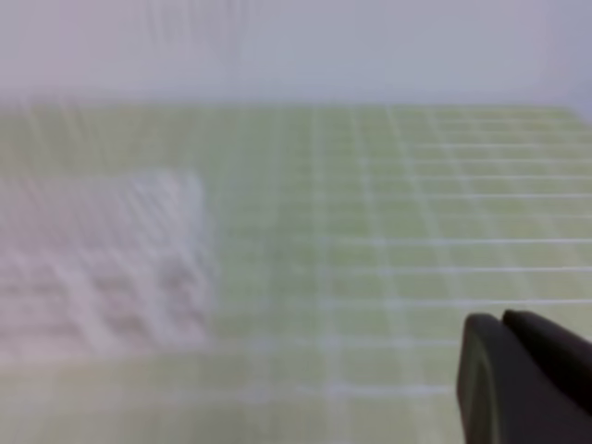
Operator: Tell me the distance between the camera and point 22,279. Measure in centimeters. No need to be exact. Say it as you would aloud.
Robot: Thirty-six centimetres
Operator: I'd like the distance from the camera to point 485,128. Measure in centimeters. No need to be exact. Say it as you would aloud.
Robot: Sixty-five centimetres
Operator: how far behind point 85,362, depth-wise, is point 266,124? Measure in centimeters. No need to be exact. Say it as you would aloud.
Robot: Twenty-eight centimetres
Operator: Is point 38,267 nearer the camera than point 424,17 is?
Robot: Yes
Operator: What is the distance between point 117,263 and point 38,267, measured point to point? Measure in centimeters. No need to be exact. Say it as you would aloud.
Robot: Five centimetres
